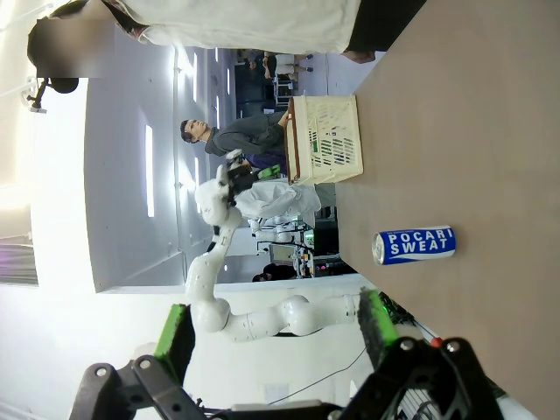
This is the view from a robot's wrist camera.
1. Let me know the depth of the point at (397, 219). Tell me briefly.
The range from the camera to the point at (397, 219) is 2.3 ft.
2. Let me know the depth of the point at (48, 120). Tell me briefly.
The range from the camera to the point at (48, 120) is 6.5 ft.
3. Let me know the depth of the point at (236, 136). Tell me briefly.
The range from the camera to the point at (236, 136) is 6.8 ft.
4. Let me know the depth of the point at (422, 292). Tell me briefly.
The range from the camera to the point at (422, 292) is 1.9 ft.
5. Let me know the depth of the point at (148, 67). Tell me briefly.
The range from the camera to the point at (148, 67) is 10.5 ft.
